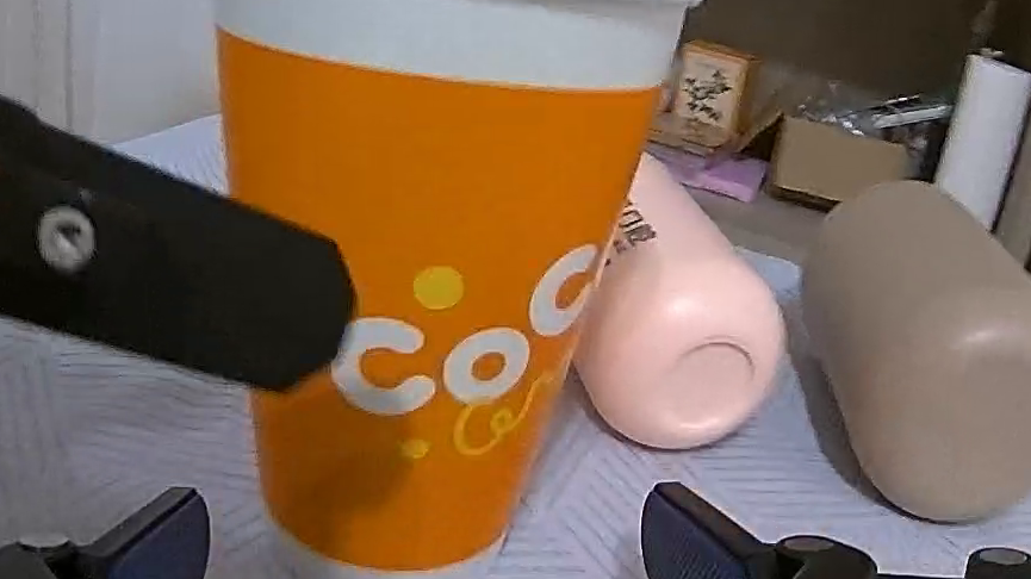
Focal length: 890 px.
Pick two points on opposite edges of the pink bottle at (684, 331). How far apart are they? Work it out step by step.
Physical size: about 6.6 cm
Edges: (642, 445), (722, 233)
Size in pixels = sqrt((722 - 642)^2 + (445 - 233)^2) = 227 px
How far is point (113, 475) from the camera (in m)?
0.216
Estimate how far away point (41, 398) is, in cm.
24.1
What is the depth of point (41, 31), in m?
1.324
